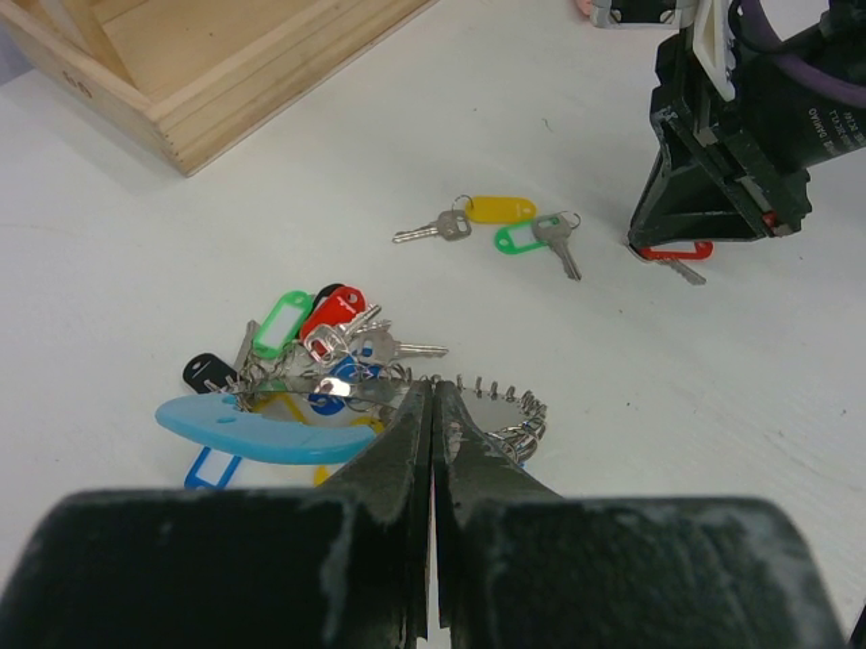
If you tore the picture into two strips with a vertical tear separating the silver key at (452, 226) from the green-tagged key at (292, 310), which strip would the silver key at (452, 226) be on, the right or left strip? right
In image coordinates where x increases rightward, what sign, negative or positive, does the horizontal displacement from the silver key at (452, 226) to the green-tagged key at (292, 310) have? negative
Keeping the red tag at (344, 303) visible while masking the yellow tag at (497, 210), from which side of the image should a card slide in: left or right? right
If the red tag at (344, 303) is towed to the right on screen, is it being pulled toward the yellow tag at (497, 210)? yes
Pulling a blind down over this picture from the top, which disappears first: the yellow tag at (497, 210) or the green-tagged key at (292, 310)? the yellow tag
